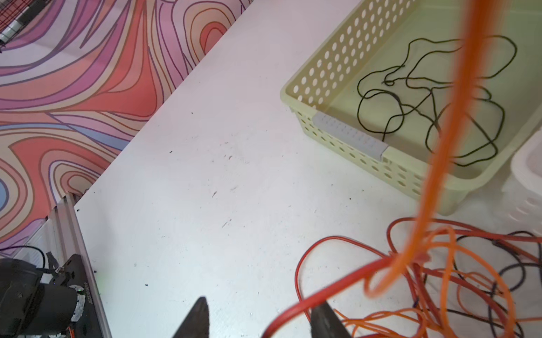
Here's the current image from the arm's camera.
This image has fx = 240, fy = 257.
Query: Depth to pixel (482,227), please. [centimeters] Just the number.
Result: 23
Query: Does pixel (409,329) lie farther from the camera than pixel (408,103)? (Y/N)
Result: N
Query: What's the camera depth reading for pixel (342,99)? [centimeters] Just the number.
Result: 35
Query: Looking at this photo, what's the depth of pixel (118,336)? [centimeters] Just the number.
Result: 31
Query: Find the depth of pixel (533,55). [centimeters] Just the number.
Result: 28
